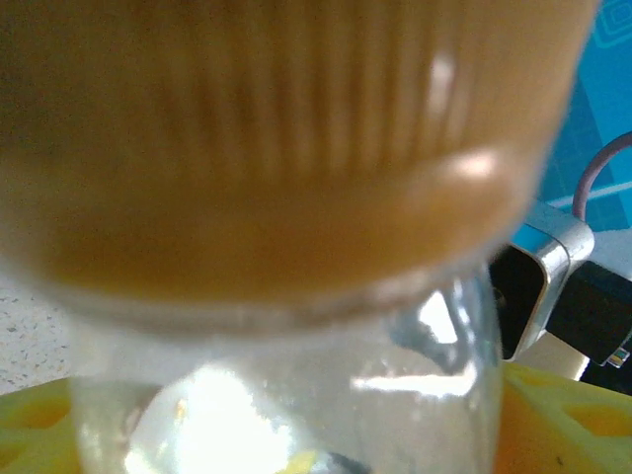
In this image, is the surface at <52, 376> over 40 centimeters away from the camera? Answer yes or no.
No.

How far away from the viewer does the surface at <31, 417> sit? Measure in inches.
2.7 inches.

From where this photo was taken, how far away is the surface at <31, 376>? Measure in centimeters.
23.5 centimeters.

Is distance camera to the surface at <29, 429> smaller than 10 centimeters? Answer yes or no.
Yes.

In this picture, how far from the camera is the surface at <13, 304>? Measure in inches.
9.3 inches.

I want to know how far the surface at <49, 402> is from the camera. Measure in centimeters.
7.1 centimeters.

